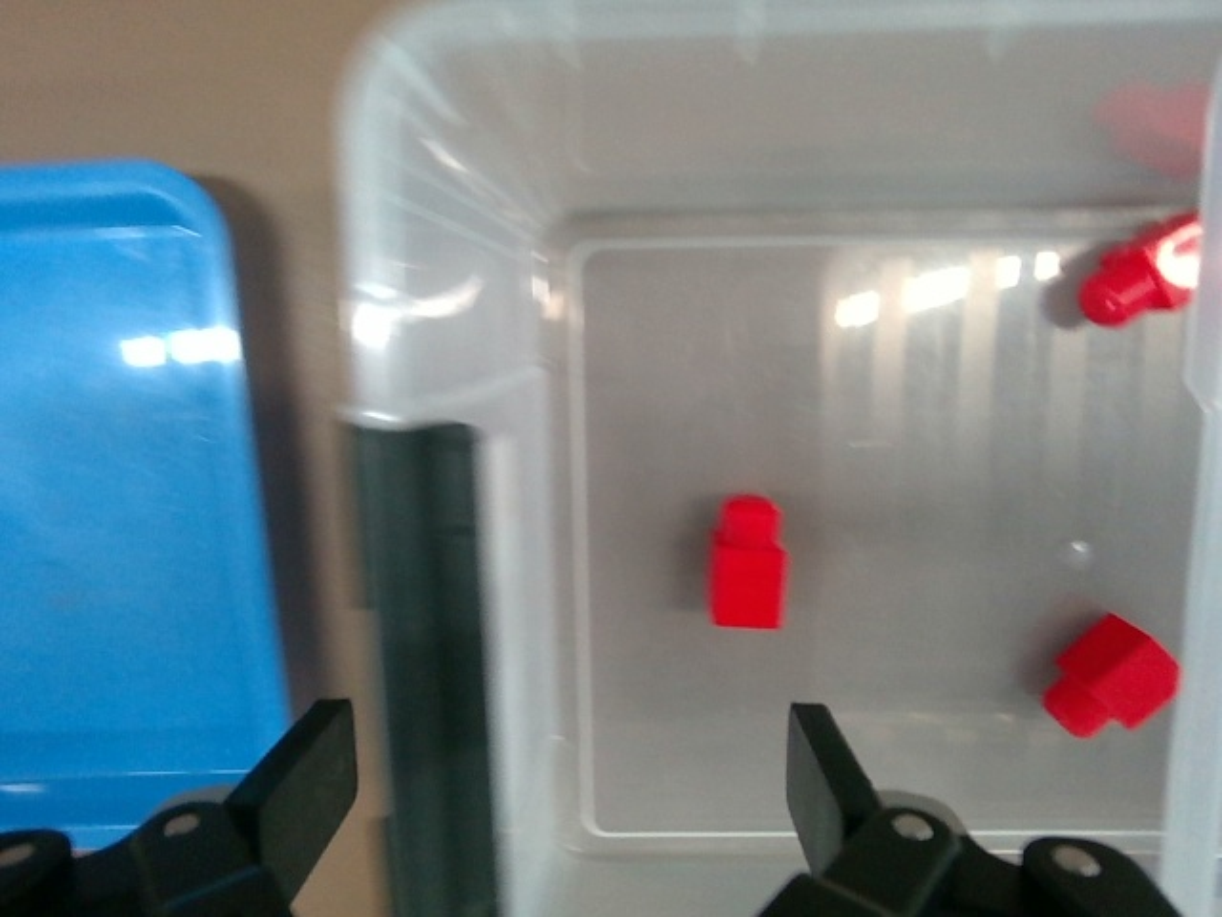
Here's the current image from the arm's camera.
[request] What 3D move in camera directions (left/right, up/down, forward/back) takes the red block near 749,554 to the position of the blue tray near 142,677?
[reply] Left by 31.1 centimeters, down by 7.3 centimeters, forward by 6.2 centimeters.
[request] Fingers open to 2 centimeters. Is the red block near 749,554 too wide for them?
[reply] Yes.
